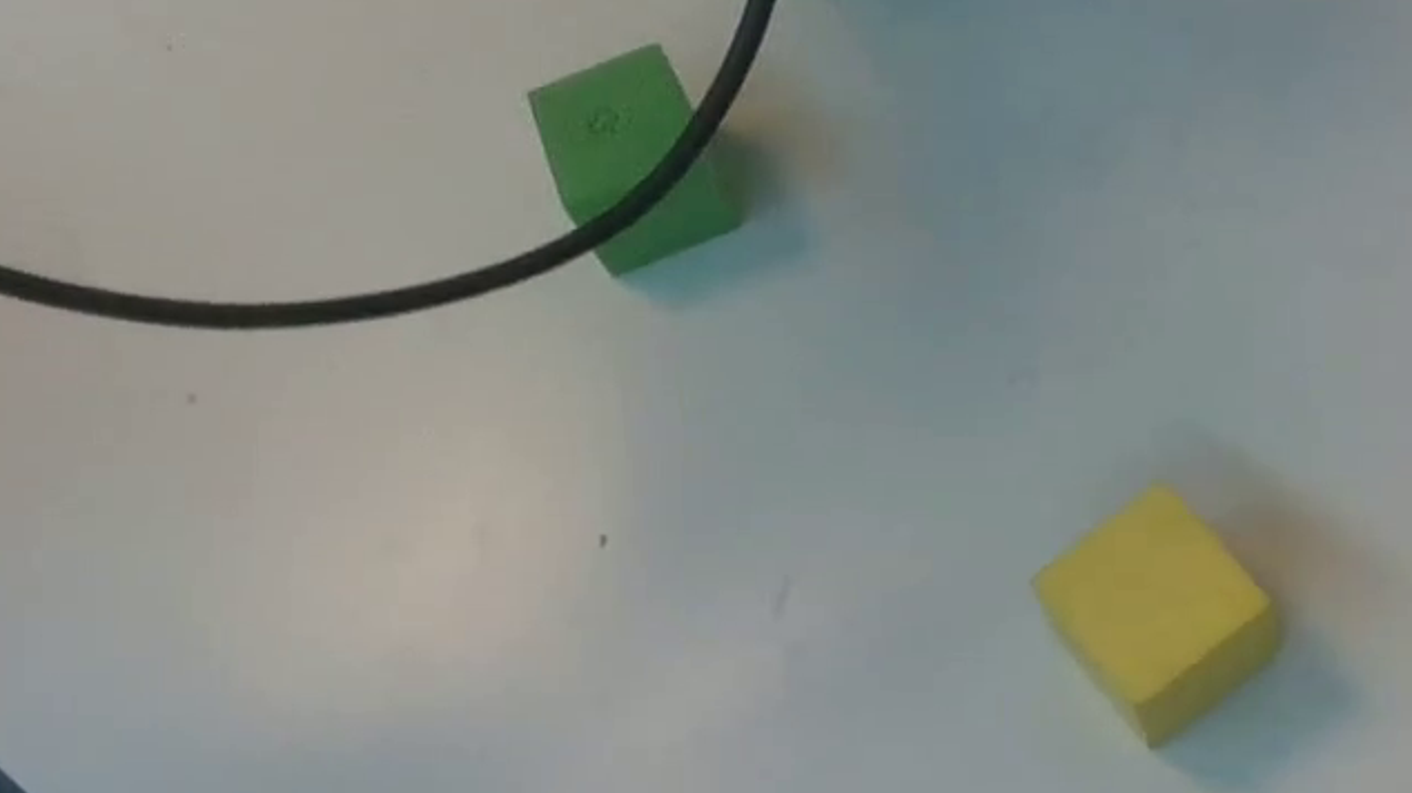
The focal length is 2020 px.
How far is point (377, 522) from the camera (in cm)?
47.8
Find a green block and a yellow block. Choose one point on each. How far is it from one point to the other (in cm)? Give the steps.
Green block: pixel (615, 110), depth: about 46.0 cm
Yellow block: pixel (1159, 611), depth: about 39.7 cm
Difference in the image plane: about 16.0 cm
Depth difference = 46.0 - 39.7 = 6.3 cm
Straight-line distance = sqrt(difference in the image plane^2 + depth difference^2) = sqrt(16.0^2 + 6.3^2) = 17.2 cm
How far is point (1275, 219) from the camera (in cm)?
46.8
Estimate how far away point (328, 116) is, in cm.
52.8
